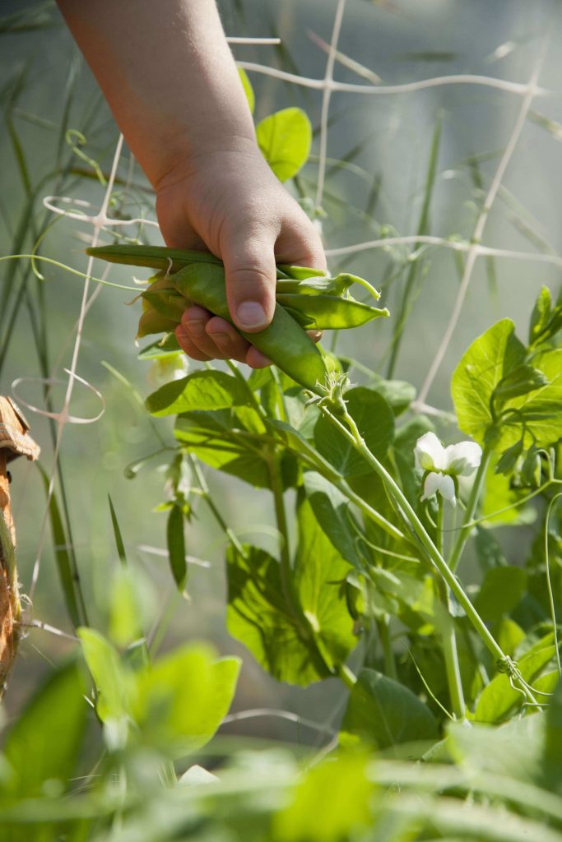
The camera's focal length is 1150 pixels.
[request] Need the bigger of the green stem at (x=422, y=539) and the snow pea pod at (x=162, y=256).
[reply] the green stem
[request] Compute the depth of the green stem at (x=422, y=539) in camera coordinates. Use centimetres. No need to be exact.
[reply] 40 cm
